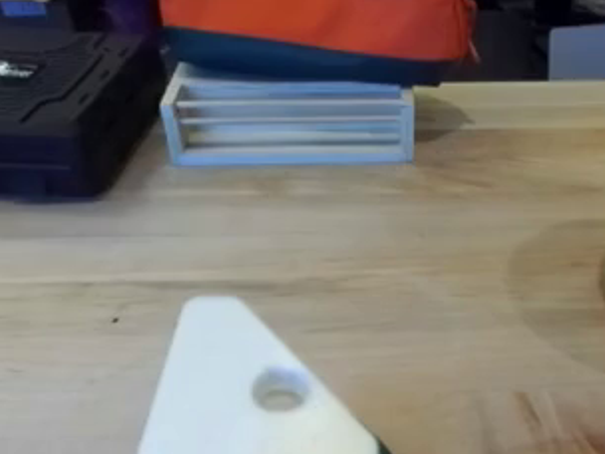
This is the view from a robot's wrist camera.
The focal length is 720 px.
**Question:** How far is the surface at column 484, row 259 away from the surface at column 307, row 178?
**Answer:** 6.0 in or so.

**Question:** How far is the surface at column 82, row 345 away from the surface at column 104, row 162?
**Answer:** 6.7 in or so.

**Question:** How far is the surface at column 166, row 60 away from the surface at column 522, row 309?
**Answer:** 15.1 in or so.

